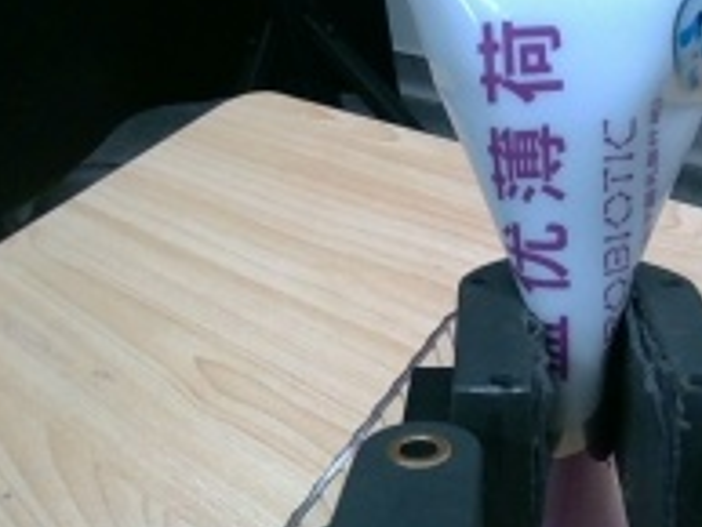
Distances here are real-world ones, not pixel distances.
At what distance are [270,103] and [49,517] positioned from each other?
285mm

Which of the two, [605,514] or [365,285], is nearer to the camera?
[605,514]

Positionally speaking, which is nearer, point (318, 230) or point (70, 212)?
point (318, 230)

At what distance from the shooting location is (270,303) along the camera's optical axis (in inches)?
14.06

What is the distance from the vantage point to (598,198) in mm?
76

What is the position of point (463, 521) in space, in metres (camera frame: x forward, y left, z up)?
(0.061, -0.009, -0.020)

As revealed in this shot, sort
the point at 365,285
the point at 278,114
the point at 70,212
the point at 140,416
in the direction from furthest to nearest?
1. the point at 278,114
2. the point at 70,212
3. the point at 365,285
4. the point at 140,416

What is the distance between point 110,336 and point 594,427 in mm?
302

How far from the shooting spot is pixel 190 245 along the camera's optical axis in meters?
0.404

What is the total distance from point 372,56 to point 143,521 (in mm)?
1431

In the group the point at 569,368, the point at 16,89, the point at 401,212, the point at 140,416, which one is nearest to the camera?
the point at 569,368

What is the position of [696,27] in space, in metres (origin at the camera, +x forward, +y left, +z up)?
(0.067, -0.031, 0.021)

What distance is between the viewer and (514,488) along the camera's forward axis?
76 mm

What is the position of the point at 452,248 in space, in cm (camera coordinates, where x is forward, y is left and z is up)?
(35.9, -4.7, 0.7)

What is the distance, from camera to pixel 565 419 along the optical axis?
0.091 meters

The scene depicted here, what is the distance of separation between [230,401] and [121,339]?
0.069 m

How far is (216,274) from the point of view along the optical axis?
15.05 inches

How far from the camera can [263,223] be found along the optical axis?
1.330ft

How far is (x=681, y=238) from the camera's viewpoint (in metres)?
0.331

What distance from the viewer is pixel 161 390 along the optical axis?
0.332m

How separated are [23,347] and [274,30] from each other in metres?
1.144

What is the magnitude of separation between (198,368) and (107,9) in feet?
4.191
